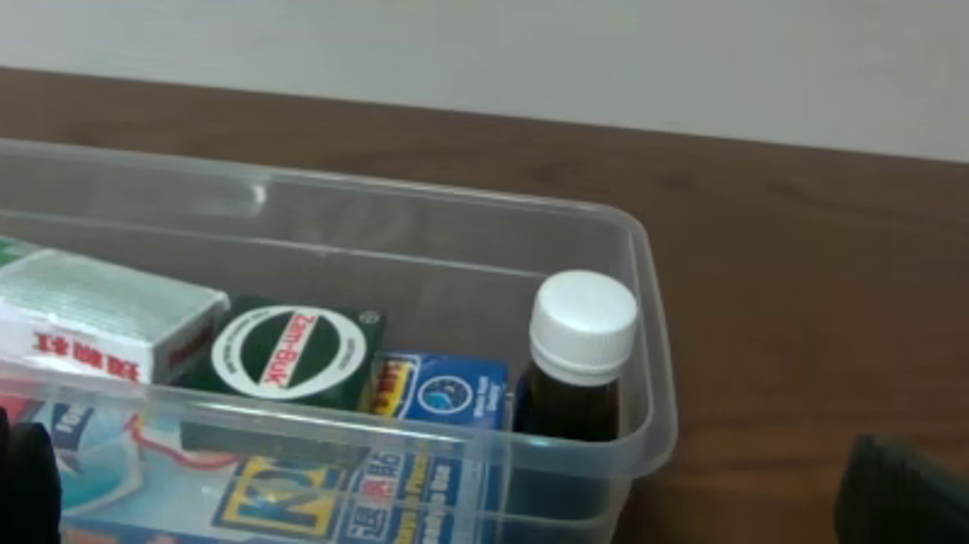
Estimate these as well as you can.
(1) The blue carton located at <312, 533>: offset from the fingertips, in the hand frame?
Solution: 4.3 centimeters left, 12.2 centimeters down and 10.7 centimeters forward
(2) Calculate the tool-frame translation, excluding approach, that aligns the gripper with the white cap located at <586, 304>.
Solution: 3.9 centimeters right and 5.0 centimeters down
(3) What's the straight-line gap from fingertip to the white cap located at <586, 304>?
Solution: 13.9 centimeters
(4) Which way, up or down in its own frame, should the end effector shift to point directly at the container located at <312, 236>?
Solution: down
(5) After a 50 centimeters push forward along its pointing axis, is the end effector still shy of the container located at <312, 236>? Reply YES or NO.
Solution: NO
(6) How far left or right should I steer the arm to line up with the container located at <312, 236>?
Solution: 5.8 centimeters left
